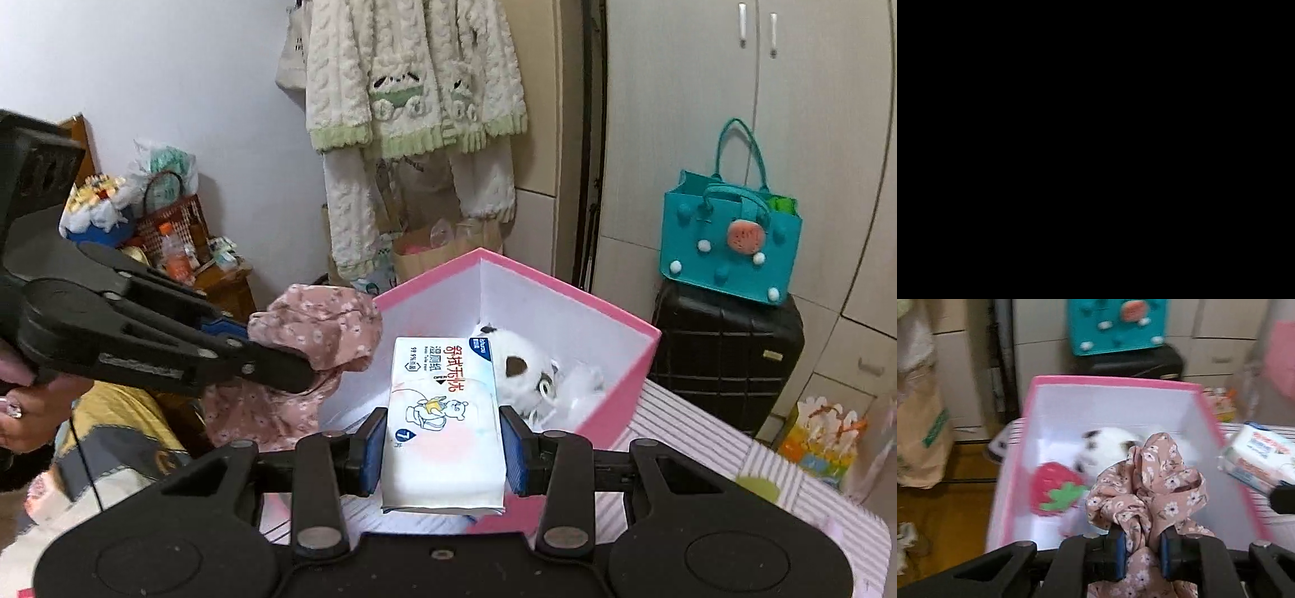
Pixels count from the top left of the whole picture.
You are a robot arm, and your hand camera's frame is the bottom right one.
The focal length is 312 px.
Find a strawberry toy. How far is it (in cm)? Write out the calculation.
Pixel: (1053, 494)
Edge pixels: (1040, 515), (1067, 467)
Size in the image = sqrt((1067 - 1040)**2 + (515 - 467)**2) = 55 px
Actual size ~ 6.1 cm
Depth = focal length * actual size / size in the image = 312 * 6.1 / 55 = 34.6 cm
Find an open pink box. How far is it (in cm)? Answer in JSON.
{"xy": [1114, 385], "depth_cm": 36.9}
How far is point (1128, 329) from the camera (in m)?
0.877
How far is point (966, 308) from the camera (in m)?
0.889
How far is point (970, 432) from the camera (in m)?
1.219
